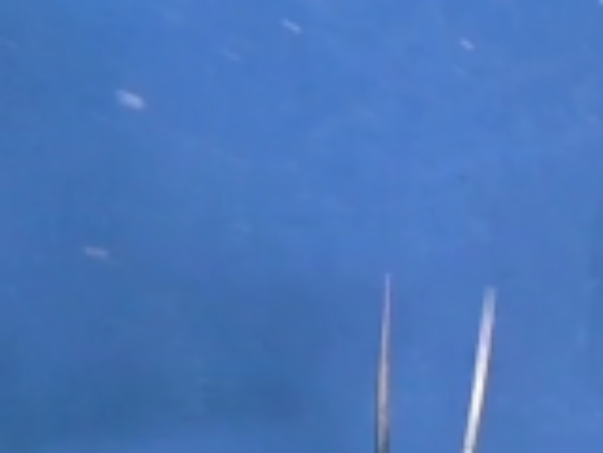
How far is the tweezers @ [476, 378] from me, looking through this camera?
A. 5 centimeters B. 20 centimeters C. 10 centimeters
B.

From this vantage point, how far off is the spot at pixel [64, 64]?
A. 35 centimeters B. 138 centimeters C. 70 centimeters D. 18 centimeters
D.

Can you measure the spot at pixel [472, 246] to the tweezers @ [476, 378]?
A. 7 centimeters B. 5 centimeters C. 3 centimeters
C.

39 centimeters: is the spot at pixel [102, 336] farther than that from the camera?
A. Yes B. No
B.

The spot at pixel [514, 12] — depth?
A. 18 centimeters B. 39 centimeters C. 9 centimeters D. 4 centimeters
A.

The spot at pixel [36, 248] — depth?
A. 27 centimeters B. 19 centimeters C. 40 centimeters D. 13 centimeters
B.

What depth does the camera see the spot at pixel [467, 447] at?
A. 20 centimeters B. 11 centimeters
A.

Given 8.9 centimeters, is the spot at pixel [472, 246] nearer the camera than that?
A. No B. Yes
A.

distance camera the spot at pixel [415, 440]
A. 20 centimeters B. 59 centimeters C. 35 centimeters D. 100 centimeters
A.

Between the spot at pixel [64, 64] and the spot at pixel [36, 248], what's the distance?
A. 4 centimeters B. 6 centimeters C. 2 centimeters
A.

